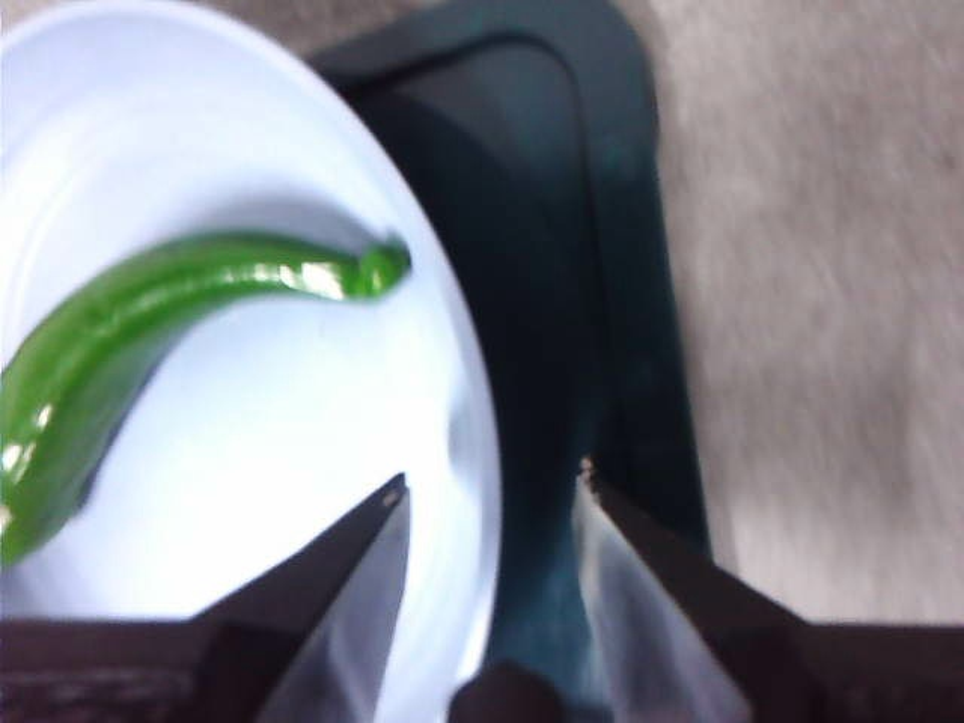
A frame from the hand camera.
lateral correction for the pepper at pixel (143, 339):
left
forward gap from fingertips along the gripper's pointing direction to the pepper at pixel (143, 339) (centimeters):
5
